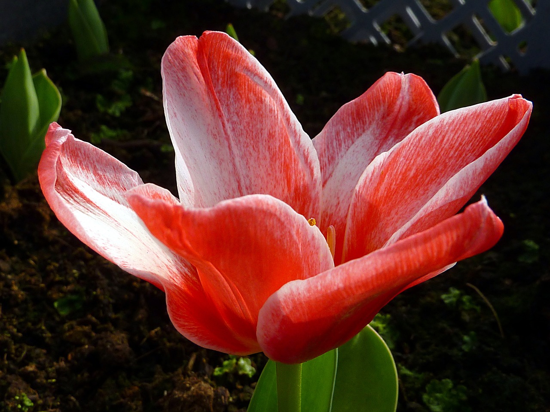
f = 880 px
I'd like to know which is nearer the camera: the pink petal underside at pixel (365, 287) or the stamen at pixel (331, 239). Answer in a sentence. The pink petal underside is nearer the lens.
Checking: how far is the green leaf at pixel (41, 125) from my camera right now? (in inches) Tell me briefly. About 18.1 inches.
